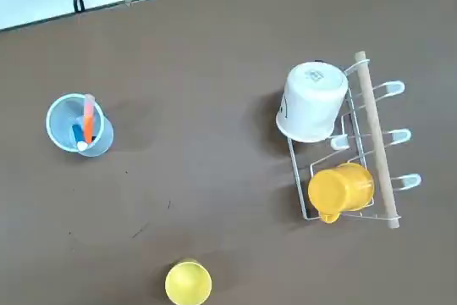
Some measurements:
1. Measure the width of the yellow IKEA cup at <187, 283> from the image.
8.4 cm
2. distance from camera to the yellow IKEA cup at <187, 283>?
60.4 cm
